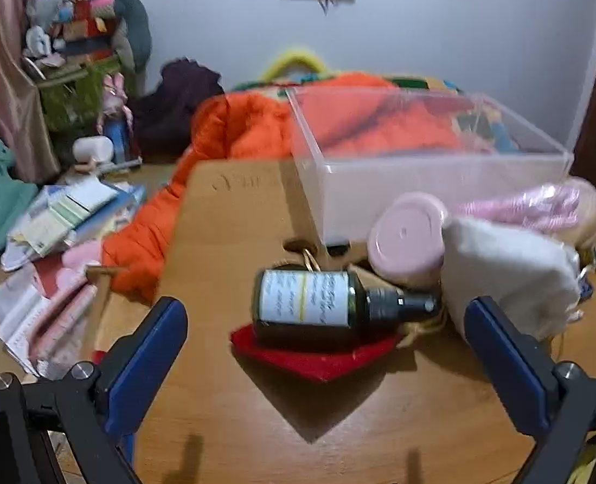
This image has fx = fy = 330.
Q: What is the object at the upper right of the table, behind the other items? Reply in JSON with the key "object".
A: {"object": "clear plastic bin"}
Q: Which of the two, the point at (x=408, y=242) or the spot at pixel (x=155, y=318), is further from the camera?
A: point at (x=408, y=242)
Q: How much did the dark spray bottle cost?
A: I can't tell its price from the photo.
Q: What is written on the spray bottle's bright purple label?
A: The label is white, not purple.
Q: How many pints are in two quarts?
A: Four pints.
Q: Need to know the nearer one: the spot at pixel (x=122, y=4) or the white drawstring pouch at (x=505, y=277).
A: white drawstring pouch at (x=505, y=277)
